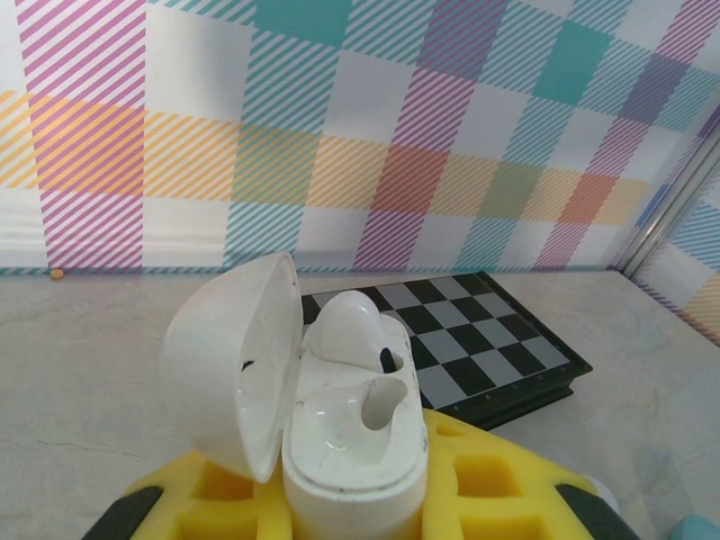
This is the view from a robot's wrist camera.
From this vantage point, how far off is the open charging case @ (339,444)? Answer in a sentence. It's about 2.4 in away.
How far back from the spot at (344,365) is the spot at (158,132) along the optical axis? Tell me briefly. About 13.5 in further away.
Estimate the real-world distance between the open charging case @ (339,444) and the spot at (512,416). Tell me briefly. 16.7 in or so.
What's the distance to the spot at (218,478) from the camera position? Tell me briefly. Looks like 2.7 in.
Compare the depth of the spot at (512,416) and the spot at (43,101). Which is farther? Answer in a sentence. It's the spot at (512,416).
